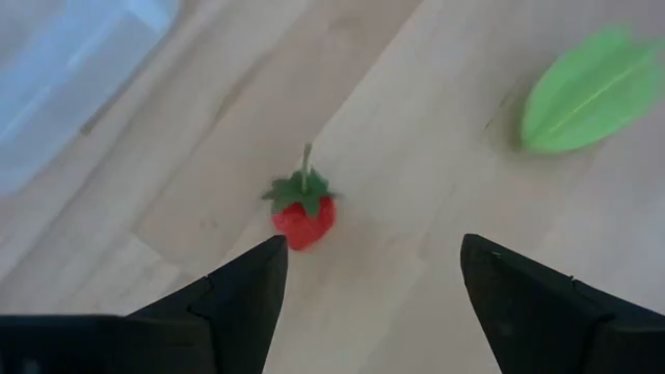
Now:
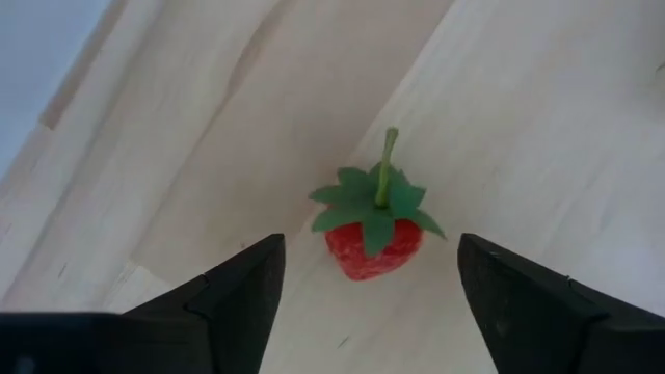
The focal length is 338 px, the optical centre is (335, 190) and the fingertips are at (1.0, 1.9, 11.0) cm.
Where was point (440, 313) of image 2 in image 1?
[353, 274]
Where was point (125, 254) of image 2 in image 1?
[127, 227]
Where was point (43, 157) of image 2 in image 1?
[75, 155]
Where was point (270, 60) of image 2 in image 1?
[244, 103]
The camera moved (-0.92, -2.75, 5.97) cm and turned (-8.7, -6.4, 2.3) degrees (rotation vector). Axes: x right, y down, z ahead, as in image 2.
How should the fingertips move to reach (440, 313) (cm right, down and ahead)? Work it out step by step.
Same point in image 1: (353, 274)
Lens distortion: small
Corrected for the turn = (353, 274) rotated by (8.7, 6.4, -2.3) degrees = (393, 220)
Shift in y = 220 − 313 = -93 px
Pixels from centre = 220 − 190 = 30 px
Depth = (focal length × move down − pixels from centre × move ahead) / shift = (338 × (-2.75) − 30 × 5.97) / (-93) = (-929.5 − 179.1) / (-93) = -1108.6 / (-93) = 11.9 cm
Right of the camera = (x − centre x) × depth / focal length = (440 − 335) × 11.9 / 338 = 3.7 cm
Down from the camera = (y − centre y) × depth / focal length = (313 − 190) × 11.9 / 338 = 4.3 cm
Offset = (right, down, depth) − fingertips = (3.7, 4.3, 11.9) − (1.0, 1.9, 11.0) = (2.7, 2.4, 0.9) cm
Between the fingers? no
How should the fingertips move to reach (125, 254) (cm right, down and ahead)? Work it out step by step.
Same point in image 1: (127, 227)
Lens distortion: small
Corrected for the turn = (127, 227) rotated by (8.7, 6.4, -2.3) degrees = (178, 182)
Shift in y = 182 − 254 = -72 px
Pixels from centre = 182 − 190 = -8 px
Depth = (focal length × move down − pixels from centre × move ahead) / shift = (338 × (-2.75) − (-8) × 5.97) / (-72) = (-929.5 − (-47.76)) / (-72) = -881.74 / (-72) = 12.2 cm
Right of the camera = (x − centre x) × depth / focal length = (125 − 335) × 12.2 / 338 = -7.6 cm
Down from the camera = (y − centre y) × depth / focal length = (254 − 190) × 12.2 / 338 = 2.3 cm
Offset = (right, down, depth) − fingertips = (-7.6, 2.3, 12.2) − (1.0, 1.9, 11.0) = (-8.6, 0.4, 1.2) cm
Between the fingers? no
